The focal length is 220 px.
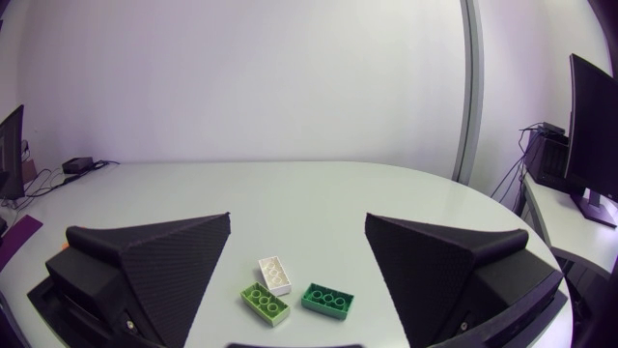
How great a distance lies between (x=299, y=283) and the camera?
291mm

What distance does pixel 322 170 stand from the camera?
0.715 m

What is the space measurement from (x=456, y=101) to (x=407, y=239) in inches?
37.16

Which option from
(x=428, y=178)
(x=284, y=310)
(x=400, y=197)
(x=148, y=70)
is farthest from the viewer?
(x=148, y=70)

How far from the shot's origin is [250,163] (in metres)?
0.783

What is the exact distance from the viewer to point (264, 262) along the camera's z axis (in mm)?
311

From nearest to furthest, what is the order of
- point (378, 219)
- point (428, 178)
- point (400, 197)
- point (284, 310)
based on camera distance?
point (378, 219) < point (284, 310) < point (400, 197) < point (428, 178)

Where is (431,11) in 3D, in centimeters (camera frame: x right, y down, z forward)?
(52.2, -60.7, 60.8)

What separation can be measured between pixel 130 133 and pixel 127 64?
1.042ft

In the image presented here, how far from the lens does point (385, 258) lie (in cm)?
9.1

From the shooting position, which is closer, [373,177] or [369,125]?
[373,177]

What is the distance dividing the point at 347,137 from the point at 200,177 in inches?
20.98

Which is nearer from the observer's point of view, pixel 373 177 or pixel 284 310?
pixel 284 310

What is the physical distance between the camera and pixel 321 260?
0.337 meters

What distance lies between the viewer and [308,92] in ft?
2.413

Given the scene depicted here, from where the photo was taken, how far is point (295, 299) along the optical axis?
0.864ft

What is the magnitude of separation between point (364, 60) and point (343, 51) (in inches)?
3.21

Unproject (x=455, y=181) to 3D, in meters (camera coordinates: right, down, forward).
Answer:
(0.528, 0.063, 0.617)

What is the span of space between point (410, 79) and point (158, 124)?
3.322 feet

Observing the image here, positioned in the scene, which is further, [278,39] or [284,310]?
[278,39]

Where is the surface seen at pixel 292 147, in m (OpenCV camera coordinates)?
(-0.032, -0.056, 0.802)

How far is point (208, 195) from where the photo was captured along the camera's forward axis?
554 millimetres

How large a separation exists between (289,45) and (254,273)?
26.84 inches
